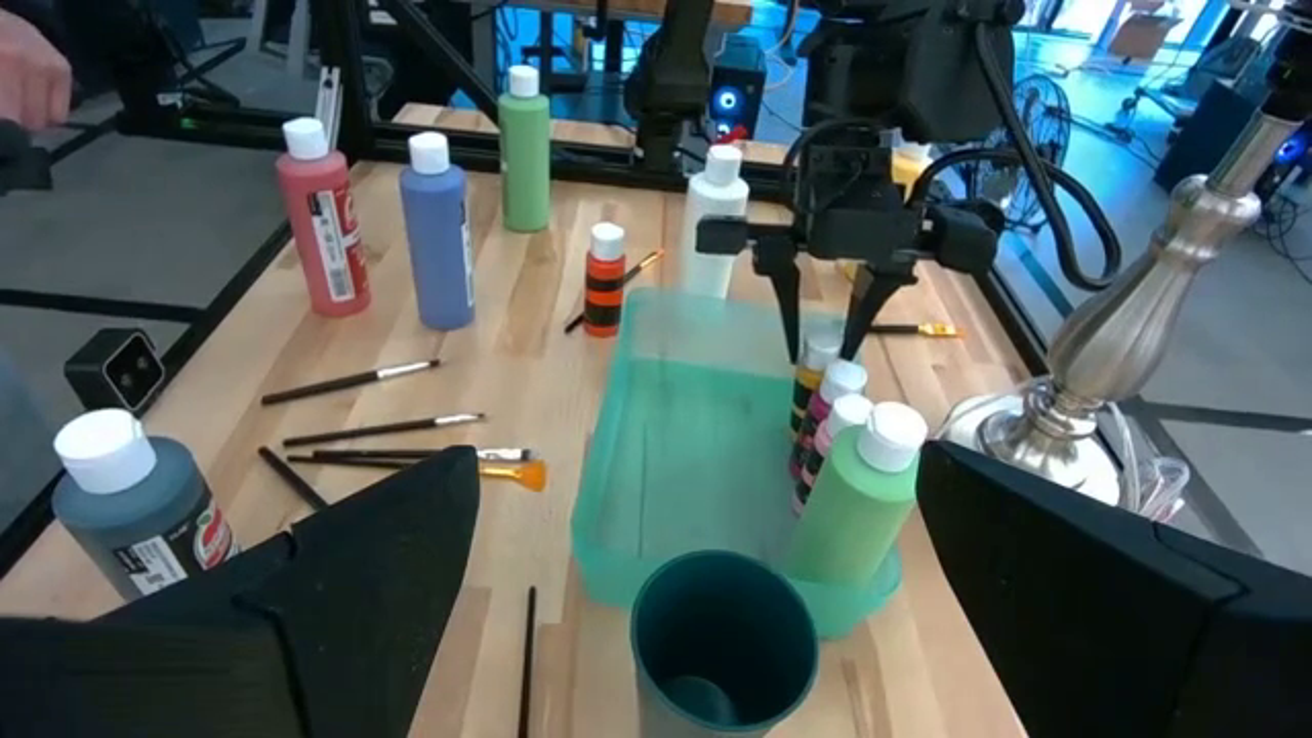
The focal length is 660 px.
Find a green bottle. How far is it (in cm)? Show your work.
Pixel: (521, 105)
Endpoints: (521, 66), (529, 230)
Apparent size = sqrt((529 - 521)^2 + (230 - 66)^2) = 164 px
True size ≈ 16.2 cm
Distance from the camera = focal length * true size / apparent size = 660 * 16.2 / 164 = 65.2 cm
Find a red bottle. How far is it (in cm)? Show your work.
Pixel: (312, 165)
Endpoints: (302, 117), (341, 314)
Apparent size = sqrt((341 - 302)^2 + (314 - 117)^2) = 201 px
True size ≈ 16.3 cm
Distance from the camera = focal length * true size / apparent size = 660 * 16.3 / 201 = 53.5 cm
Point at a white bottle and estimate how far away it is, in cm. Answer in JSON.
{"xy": [718, 187], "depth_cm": 53.5}
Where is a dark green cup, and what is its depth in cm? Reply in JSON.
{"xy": [722, 628], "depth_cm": 34.2}
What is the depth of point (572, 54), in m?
1.857
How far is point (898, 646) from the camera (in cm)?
40.3
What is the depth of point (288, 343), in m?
0.543
